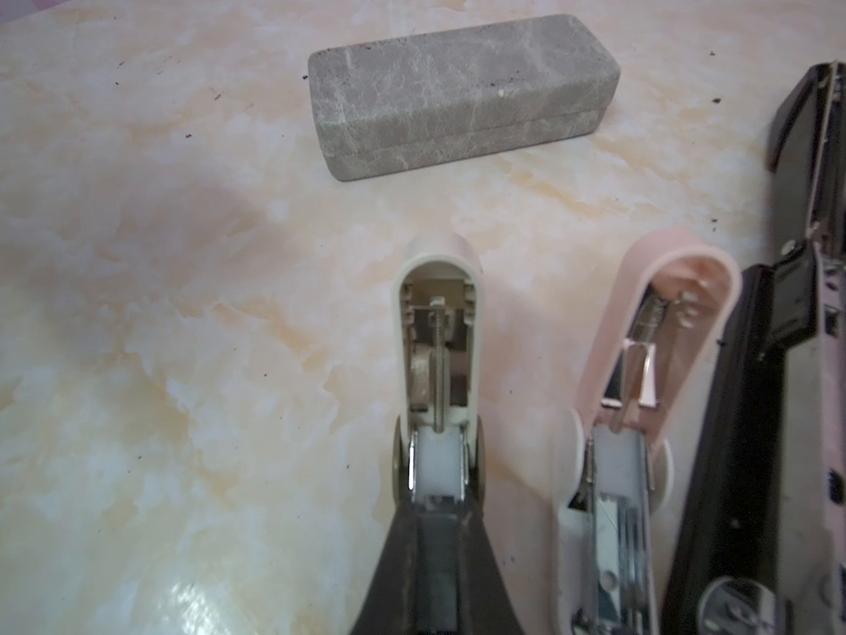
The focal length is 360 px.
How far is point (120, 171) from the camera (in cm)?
20.5
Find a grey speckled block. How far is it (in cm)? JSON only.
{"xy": [427, 99], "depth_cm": 17.3}
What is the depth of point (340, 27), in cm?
28.4
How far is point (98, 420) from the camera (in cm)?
13.7
